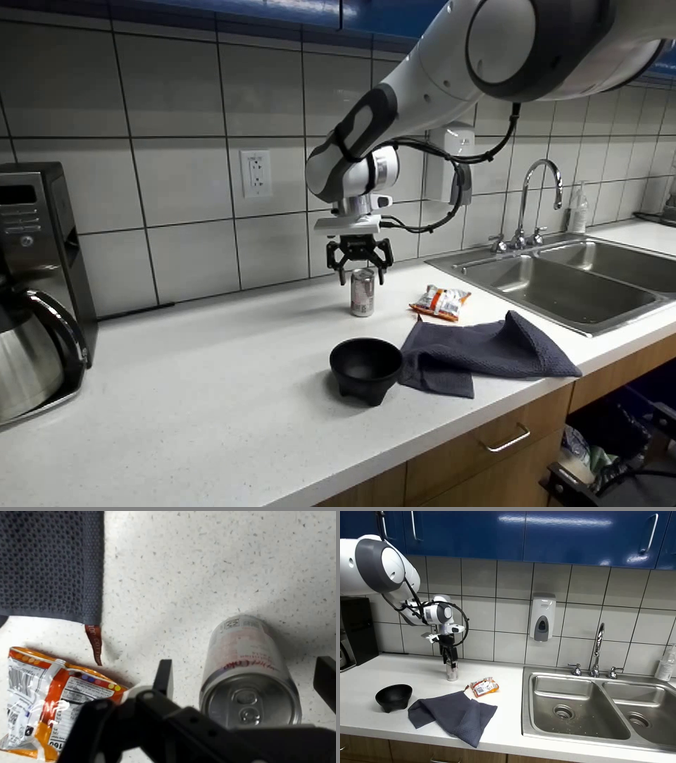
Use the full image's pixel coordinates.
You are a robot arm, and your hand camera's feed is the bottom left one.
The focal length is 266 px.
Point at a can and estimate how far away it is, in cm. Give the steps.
Position in the image: (246, 656)
Edge pixels: (203, 673), (287, 668)
Span in pixels = √((287 - 203)² + (673 - 668)²) = 84 px
Actual span ≈ 4.7 cm
Depth = focal length × actual span / span in pixels = 266 × 4.7 / 84 = 14.9 cm
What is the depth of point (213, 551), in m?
0.207
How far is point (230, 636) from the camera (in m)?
0.179
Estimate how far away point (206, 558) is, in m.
0.209
